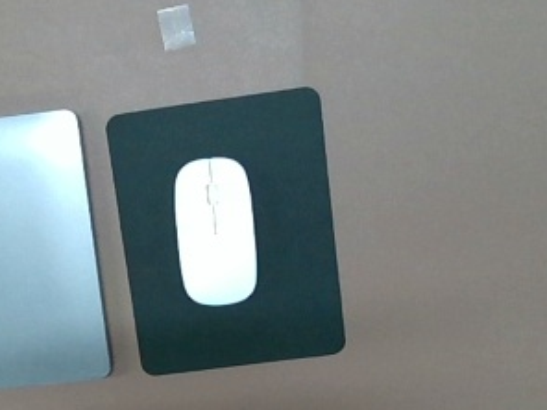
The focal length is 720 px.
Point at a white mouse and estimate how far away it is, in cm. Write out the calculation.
Pixel: (211, 189)
Edge pixels: (209, 160), (222, 305)
Apparent span = √((222 − 209)² + (305 − 160)²) = 146 px
Actual span ≈ 11.4 cm
Distance = focal length × actual span ÷ apparent span = 720 × 11.4 ÷ 146 = 56.2 cm
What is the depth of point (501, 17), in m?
0.522
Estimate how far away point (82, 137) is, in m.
0.553
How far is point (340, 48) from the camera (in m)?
0.532
